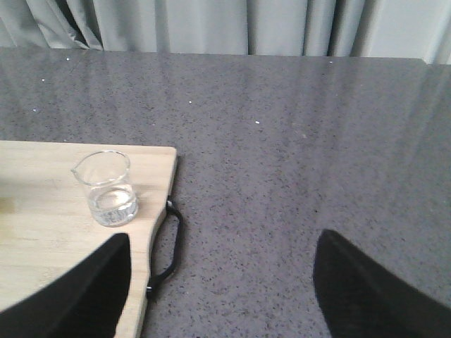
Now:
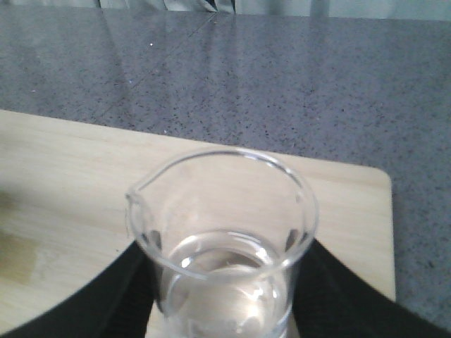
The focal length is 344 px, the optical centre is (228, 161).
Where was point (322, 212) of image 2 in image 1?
[144, 167]
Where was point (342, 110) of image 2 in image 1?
[167, 118]
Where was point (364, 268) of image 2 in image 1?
[157, 184]
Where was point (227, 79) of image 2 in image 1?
[100, 104]
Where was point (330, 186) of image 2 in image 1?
[149, 157]
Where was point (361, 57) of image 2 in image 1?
[183, 83]
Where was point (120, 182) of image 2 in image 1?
[46, 168]
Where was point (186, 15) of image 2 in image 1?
[66, 52]
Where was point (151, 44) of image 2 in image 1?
[43, 80]
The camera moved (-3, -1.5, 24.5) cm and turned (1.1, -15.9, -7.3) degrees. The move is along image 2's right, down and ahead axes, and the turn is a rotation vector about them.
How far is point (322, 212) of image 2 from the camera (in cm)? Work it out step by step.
Same point in image 1: (144, 167)
Lens distortion: small
With the camera's turn undone = (144, 167) rotated by (-1.1, 15.9, 7.3) degrees = (240, 169)
Shift in x = 240 − 322 = -82 px
Pixels from centre = 240 − 228 = 12 px
Depth = (focal length × move right − pixels from centre × move ahead) / shift = (344 × (-3) − 12 × 24.5) / (-82) = (-1032 − 294) / (-82) = -1326 / (-82) = 16.2 cm
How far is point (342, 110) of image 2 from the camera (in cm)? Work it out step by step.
Same point in image 1: (167, 118)
Lens distortion: small
With the camera's turn undone = (167, 118) rotated by (-1.1, 15.9, 7.3) degrees = (268, 124)
Shift in x = 268 − 342 = -74 px
Pixels from centre = 268 − 228 = 40 px
Depth = (focal length × move right − pixels from centre × move ahead) / shift = (344 × (-3) − 40 × 24.5) / (-74) = (-1032 − 980) / (-74) = -2012 / (-74) = 27.2 cm
